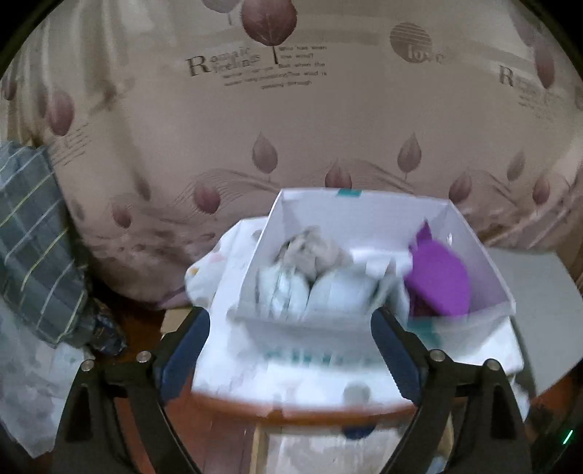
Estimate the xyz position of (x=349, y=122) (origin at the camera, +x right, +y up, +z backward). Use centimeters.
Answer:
(10.8, 23.0, -35.6)

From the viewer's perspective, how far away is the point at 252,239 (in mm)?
434

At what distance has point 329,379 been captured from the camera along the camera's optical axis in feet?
0.748

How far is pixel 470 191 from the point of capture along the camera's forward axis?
1.285 ft

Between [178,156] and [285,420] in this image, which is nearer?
[285,420]

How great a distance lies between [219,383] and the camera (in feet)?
0.743

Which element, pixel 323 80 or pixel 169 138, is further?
pixel 169 138

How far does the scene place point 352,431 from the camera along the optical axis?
0.988ft

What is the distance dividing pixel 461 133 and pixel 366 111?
20.6 centimetres

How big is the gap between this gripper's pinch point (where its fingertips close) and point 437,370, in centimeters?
8.9

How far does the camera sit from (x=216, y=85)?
0.314 meters

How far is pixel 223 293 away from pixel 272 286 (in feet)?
0.446

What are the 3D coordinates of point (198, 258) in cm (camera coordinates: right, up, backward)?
(-25.3, -2.9, -57.7)

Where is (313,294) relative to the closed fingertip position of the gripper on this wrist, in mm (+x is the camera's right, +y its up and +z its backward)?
(22, -10, -85)

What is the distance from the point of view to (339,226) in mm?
378

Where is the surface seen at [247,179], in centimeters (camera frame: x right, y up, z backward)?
(-9.4, 14.9, -46.6)

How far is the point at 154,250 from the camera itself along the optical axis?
575mm

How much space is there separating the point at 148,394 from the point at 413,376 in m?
0.089

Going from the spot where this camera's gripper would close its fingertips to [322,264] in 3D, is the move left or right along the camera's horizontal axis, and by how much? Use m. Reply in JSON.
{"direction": "right", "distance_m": 0.036}

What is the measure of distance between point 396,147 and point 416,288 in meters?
0.316

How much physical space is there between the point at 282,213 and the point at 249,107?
21.1 cm

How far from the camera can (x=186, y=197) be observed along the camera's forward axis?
1.509 feet

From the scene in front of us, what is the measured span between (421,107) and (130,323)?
4.203 feet

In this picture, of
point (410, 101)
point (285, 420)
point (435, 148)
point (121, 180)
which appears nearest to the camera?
point (285, 420)

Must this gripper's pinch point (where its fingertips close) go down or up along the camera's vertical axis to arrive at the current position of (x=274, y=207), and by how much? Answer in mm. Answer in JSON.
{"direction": "up", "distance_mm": 92}

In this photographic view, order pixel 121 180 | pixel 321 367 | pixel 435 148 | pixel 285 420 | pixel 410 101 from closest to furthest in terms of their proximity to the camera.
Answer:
1. pixel 285 420
2. pixel 321 367
3. pixel 410 101
4. pixel 435 148
5. pixel 121 180

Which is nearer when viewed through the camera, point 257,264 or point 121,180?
point 257,264
